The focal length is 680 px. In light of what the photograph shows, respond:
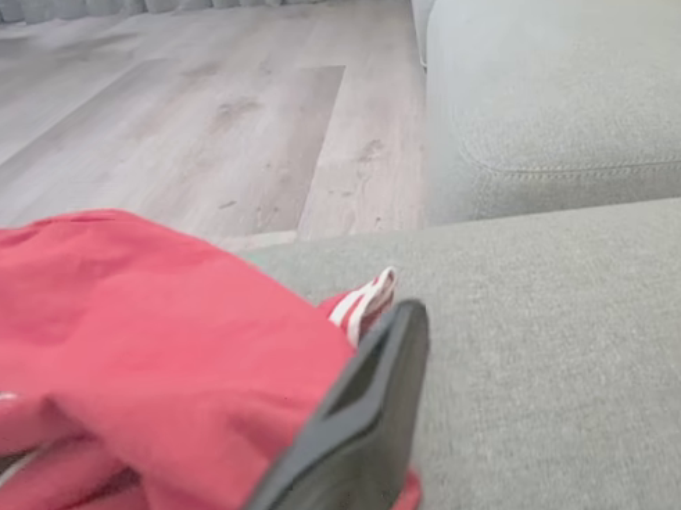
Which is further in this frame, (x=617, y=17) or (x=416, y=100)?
(x=416, y=100)

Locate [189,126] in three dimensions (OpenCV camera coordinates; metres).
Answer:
(-0.362, -0.326, 1.921)

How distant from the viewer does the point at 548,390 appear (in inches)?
9.16

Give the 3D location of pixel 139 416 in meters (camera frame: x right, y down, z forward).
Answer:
(-0.039, 0.033, 0.157)

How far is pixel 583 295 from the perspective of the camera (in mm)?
281

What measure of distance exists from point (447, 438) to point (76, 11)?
3.89 m

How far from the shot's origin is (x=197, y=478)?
0.15 meters

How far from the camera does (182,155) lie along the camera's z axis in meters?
1.71

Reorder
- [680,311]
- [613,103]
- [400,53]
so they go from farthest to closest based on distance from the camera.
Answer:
[400,53], [613,103], [680,311]

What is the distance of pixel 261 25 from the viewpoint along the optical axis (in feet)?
10.10

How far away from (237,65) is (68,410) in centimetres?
242.0

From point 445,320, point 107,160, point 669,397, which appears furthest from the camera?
point 107,160

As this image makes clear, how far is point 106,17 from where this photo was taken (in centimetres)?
361.0

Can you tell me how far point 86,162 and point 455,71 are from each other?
116.2cm

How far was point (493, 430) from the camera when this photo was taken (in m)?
0.22

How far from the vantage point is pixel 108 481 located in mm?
172

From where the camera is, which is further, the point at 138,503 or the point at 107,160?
the point at 107,160

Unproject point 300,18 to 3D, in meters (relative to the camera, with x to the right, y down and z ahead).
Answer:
(-0.156, -1.023, 3.126)

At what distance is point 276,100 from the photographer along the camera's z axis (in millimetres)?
2047

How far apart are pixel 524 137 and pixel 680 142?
135 millimetres
